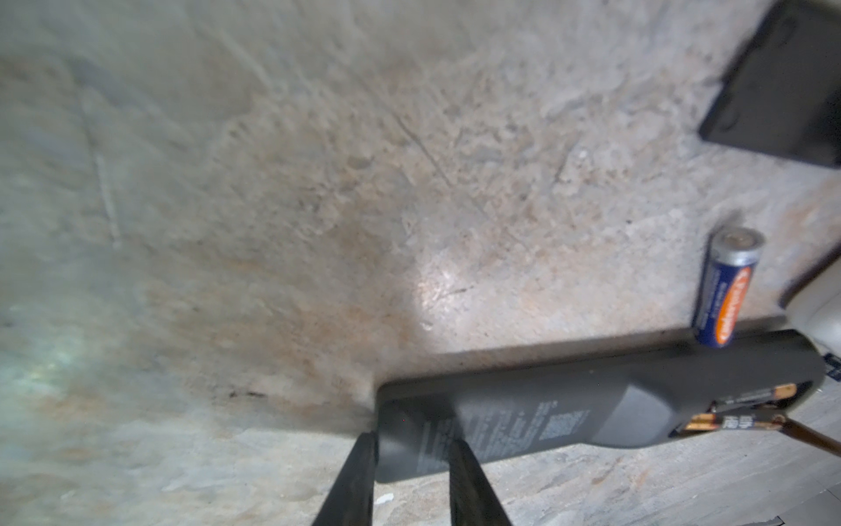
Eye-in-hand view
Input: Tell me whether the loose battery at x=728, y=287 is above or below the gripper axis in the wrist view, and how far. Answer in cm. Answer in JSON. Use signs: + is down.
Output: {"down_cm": -4.7}
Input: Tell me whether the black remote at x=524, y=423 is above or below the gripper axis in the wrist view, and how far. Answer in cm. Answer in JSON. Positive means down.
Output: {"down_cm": -0.6}
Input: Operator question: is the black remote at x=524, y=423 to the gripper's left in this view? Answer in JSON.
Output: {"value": false}
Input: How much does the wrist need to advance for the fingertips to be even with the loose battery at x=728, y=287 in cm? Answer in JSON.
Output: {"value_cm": 1.4}
